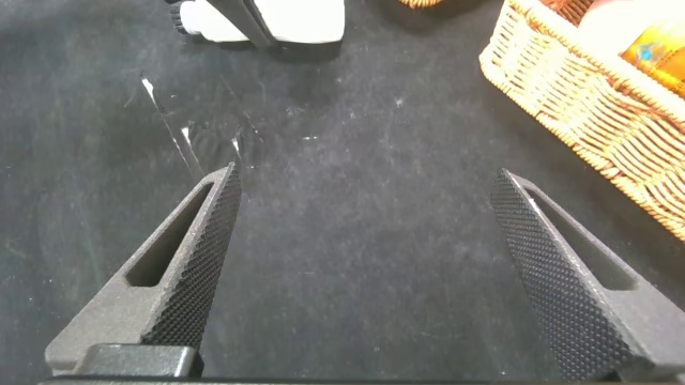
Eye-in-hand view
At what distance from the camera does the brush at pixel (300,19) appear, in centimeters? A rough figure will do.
28 cm
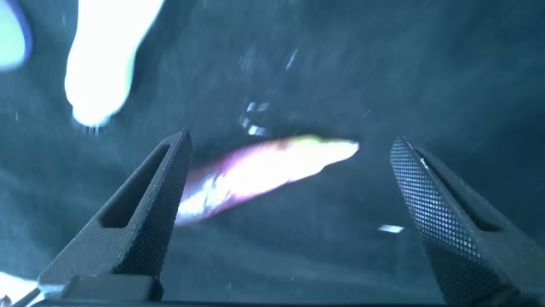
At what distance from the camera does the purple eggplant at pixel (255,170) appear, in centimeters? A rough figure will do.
19 cm
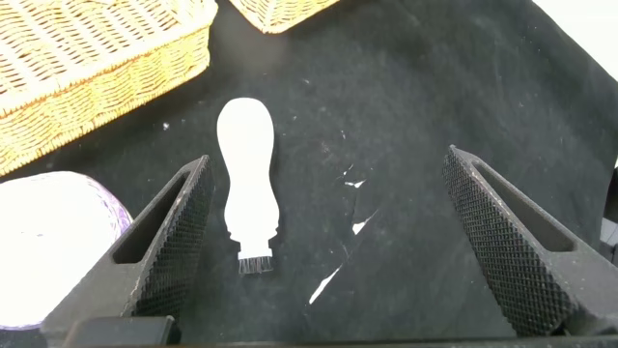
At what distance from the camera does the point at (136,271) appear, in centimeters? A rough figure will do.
7 cm
